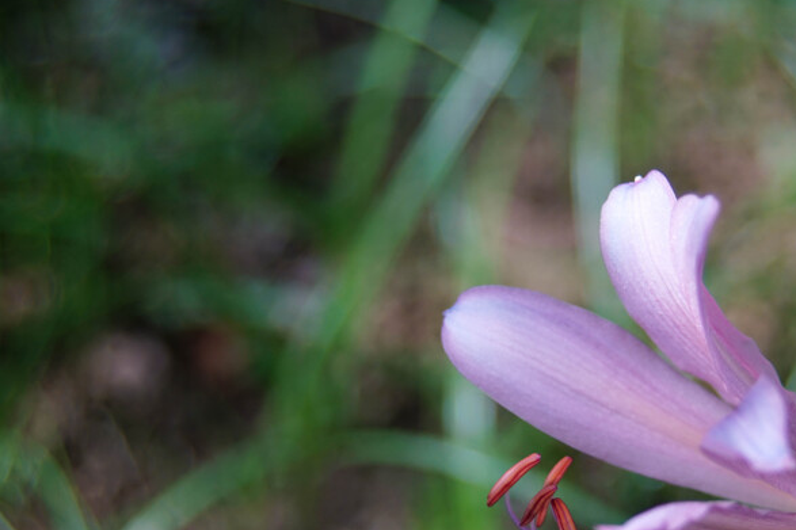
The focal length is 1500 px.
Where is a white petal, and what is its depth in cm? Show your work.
Pixel: (674, 282)
Endpoints: (624, 185), (738, 401)
Size in pixels = sqrt((738 - 624)^2 + (401 - 185)^2) = 244 px
True size ≈ 3.2 cm
Distance from the camera = focal length * true size / size in pixels = 1500 * 3.2 / 244 = 19.7 cm
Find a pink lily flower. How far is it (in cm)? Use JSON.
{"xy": [663, 441], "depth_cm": 20.5}
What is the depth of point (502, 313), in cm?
20.1
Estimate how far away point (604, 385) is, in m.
0.202
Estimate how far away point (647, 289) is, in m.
0.199
